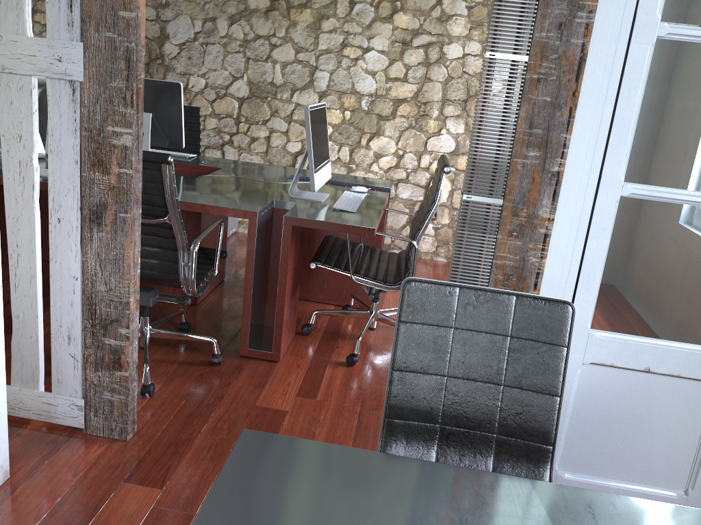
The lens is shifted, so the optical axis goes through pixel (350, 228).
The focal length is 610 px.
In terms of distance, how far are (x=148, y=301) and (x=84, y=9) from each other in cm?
129

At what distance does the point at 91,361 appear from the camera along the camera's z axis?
216 centimetres

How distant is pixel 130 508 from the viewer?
6.26ft

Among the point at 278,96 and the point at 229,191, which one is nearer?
the point at 229,191

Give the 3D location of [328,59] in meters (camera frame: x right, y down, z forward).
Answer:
(-0.16, -1.29, 4.61)

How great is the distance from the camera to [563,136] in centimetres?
168

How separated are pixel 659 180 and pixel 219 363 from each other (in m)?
2.01

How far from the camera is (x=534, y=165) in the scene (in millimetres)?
1708

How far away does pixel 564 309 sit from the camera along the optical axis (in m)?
1.48

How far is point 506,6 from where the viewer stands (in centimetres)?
164

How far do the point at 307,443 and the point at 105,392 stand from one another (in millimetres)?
1244

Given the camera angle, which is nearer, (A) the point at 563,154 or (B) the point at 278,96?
(A) the point at 563,154

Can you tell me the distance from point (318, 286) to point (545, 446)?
2324 millimetres

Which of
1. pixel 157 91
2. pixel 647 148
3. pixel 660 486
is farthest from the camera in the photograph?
pixel 157 91

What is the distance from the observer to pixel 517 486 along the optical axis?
118 cm

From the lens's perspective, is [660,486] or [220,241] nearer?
[660,486]

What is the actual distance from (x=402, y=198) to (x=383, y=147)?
0.43 m

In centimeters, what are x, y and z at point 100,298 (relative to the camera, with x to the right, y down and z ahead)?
(-86, 24, 210)

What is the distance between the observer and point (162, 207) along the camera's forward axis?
2402 mm

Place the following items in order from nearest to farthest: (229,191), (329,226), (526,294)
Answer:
(526,294) < (329,226) < (229,191)

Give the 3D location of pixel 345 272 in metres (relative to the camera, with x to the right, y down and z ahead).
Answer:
(-0.02, 0.21, 2.95)

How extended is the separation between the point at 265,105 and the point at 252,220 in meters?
2.20

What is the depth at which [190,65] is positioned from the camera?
476 centimetres
